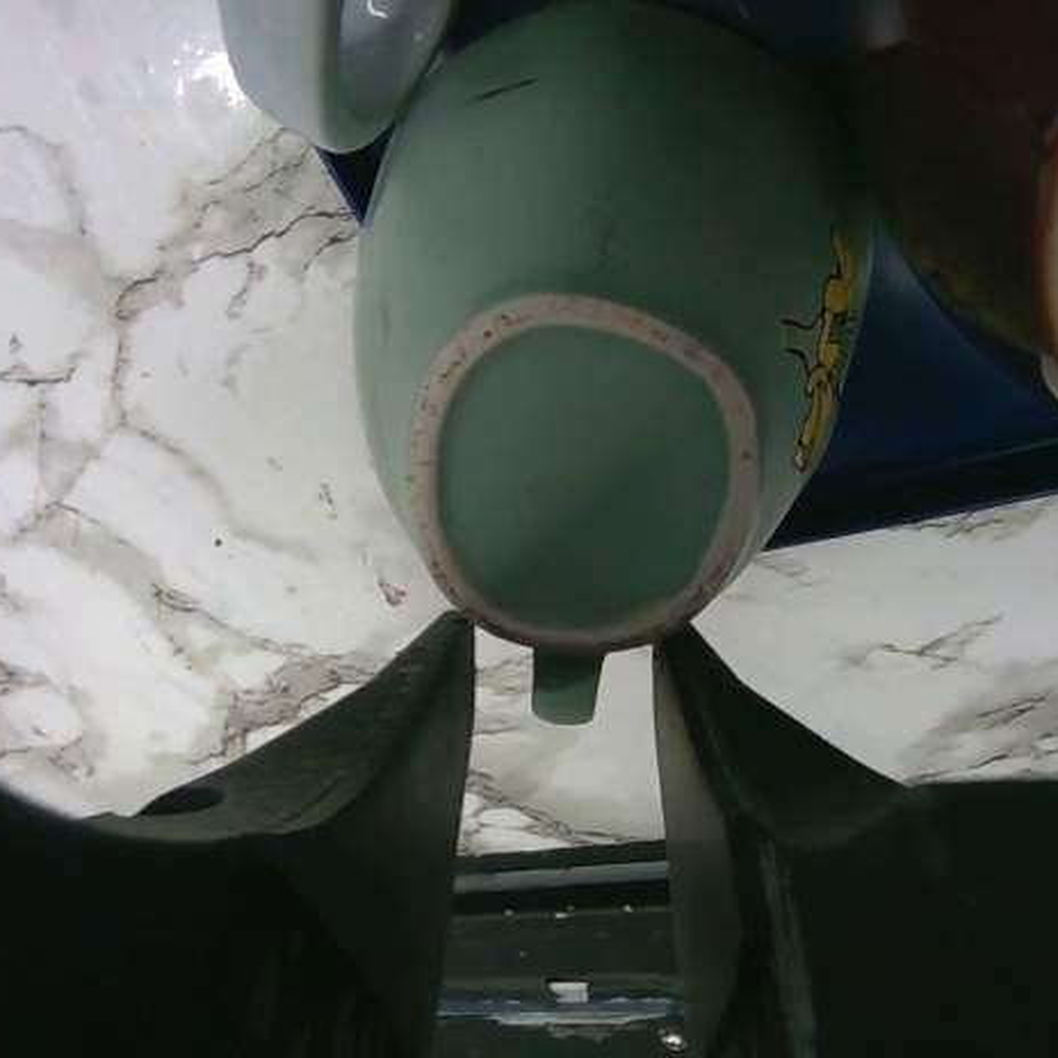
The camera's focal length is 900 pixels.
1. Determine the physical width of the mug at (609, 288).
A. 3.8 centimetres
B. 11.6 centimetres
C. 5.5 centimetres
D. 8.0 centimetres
D
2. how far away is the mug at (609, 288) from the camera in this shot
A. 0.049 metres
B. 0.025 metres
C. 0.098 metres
C
